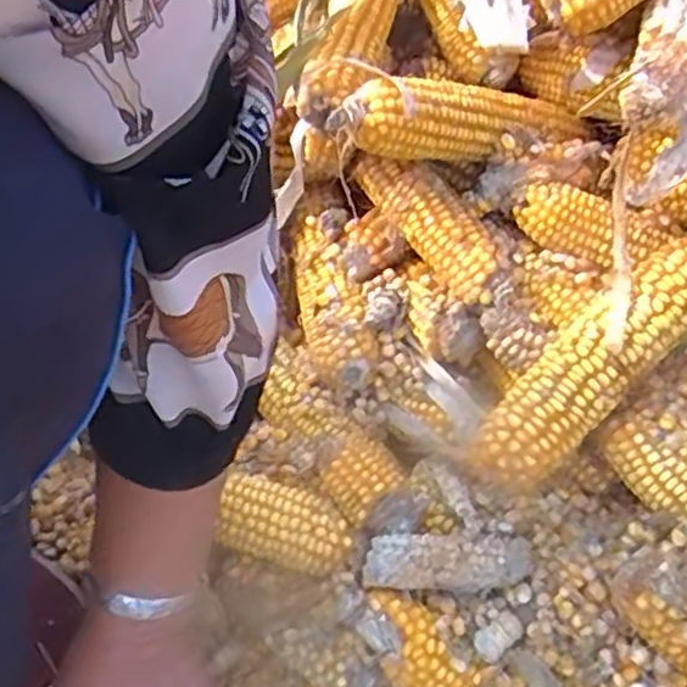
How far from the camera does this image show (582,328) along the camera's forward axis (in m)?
0.44

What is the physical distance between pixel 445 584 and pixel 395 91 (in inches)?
11.44

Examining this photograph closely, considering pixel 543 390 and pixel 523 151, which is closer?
pixel 543 390

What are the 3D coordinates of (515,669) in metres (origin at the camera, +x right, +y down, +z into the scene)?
(0.096, 0.180, 0.443)

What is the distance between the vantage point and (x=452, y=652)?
447 mm

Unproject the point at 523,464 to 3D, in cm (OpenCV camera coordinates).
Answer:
(9.8, 6.5, 42.5)

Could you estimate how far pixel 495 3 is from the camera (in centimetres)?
43.6

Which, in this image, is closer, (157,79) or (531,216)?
(157,79)

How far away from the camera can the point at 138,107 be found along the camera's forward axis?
0.787 ft

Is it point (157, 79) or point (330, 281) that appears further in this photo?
point (330, 281)

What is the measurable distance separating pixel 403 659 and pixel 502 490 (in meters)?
0.12

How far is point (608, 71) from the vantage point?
0.49 meters

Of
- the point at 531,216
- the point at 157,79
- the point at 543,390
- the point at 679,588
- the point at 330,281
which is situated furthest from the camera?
the point at 330,281

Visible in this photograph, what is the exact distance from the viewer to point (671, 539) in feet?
1.36

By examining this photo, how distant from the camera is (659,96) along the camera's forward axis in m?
0.39

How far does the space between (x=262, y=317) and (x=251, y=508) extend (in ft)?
0.64

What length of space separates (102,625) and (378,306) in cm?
25.3

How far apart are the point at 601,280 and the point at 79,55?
0.36 m

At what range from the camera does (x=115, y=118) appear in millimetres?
238

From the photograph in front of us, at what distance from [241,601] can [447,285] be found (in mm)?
245

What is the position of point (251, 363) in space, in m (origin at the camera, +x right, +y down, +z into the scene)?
(-0.040, 0.008, 0.338)

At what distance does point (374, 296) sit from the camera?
1.772 feet

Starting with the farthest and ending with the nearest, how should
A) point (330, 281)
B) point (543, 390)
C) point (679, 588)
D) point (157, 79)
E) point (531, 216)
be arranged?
point (330, 281) > point (531, 216) > point (543, 390) > point (679, 588) > point (157, 79)
